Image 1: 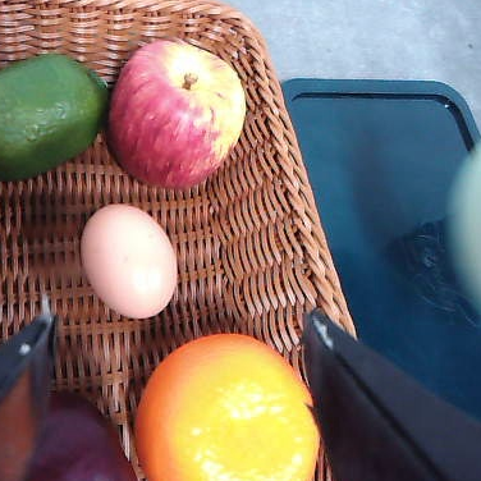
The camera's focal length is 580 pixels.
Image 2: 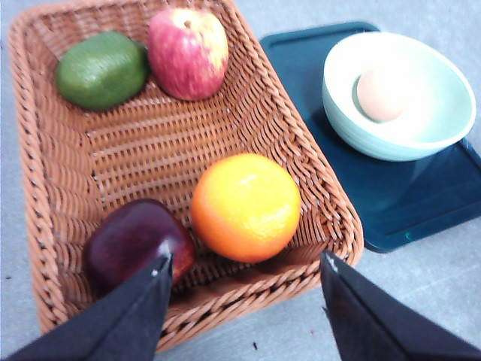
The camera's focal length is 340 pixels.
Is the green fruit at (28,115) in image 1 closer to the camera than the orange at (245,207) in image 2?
nope
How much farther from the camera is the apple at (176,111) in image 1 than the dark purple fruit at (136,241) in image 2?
0.080m
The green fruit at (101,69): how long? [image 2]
0.079m
